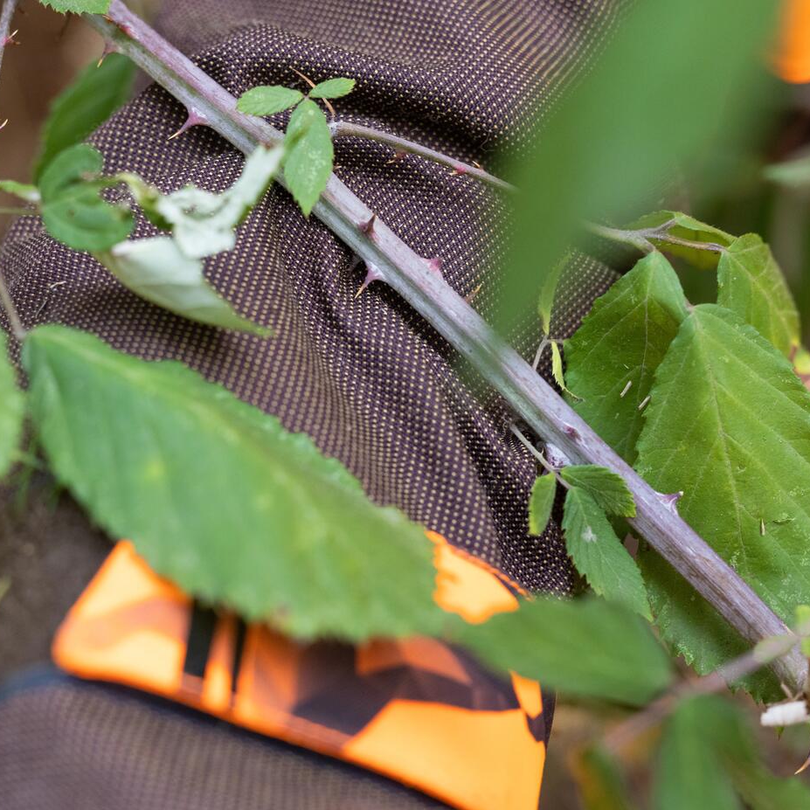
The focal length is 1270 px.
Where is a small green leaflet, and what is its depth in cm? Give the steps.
Location: (225, 496)
Opposite edges: (24, 358), (439, 631)
Size in the image = sqrt((439 - 24)^2 + (631 - 358)^2) = 497 px
Real size: about 9.5 cm
Distance = focal length * real size / size in the image = 1270 * 9.5 / 497 = 24.3 cm
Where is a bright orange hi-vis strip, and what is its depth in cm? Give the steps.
Location: (371, 681)
Opposite edges: (71, 612), (543, 745)
Size in the image = sqrt((543 - 71)^2 + (745 - 612)^2) = 490 px
Real size: about 9.9 cm
Distance = focal length * real size / size in the image = 1270 * 9.9 / 490 = 25.7 cm
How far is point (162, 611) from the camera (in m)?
0.250
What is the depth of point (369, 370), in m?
0.313
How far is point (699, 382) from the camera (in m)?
0.316
